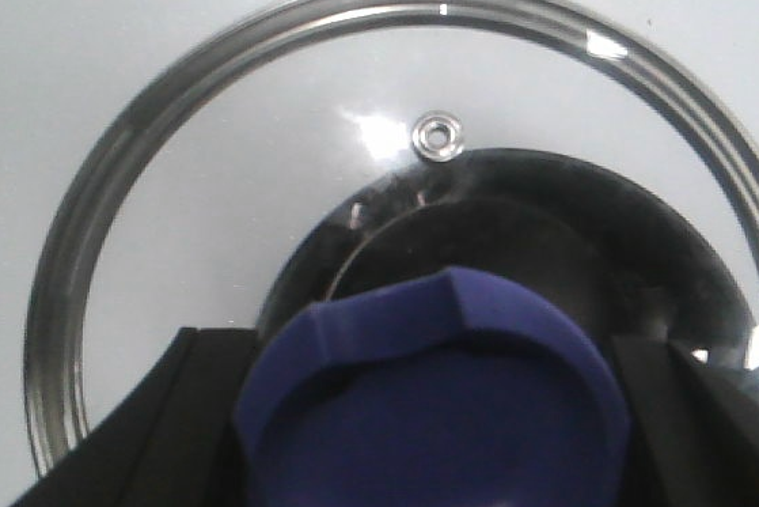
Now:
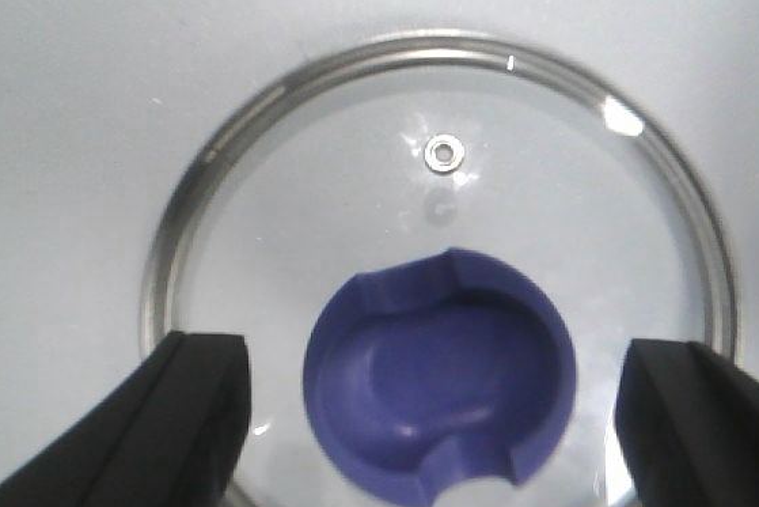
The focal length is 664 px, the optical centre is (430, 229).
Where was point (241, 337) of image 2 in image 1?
on the gripper
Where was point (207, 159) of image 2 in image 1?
out of view
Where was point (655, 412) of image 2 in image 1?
on the gripper
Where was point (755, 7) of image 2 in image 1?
[219, 230]
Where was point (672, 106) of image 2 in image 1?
[181, 301]
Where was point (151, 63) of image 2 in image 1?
out of view
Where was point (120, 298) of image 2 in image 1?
out of view
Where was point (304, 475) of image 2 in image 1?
out of view
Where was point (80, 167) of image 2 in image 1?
out of view
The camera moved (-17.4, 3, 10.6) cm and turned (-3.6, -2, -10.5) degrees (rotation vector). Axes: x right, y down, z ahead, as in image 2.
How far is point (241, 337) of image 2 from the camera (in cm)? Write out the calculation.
Same point in image 1: it moves with the camera, so can't triangulate
Depth by eye ~ 10.4 cm
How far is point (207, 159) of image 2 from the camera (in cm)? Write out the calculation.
Same point in image 1: out of view, so can't triangulate
Depth by eye ~ 19.8 cm
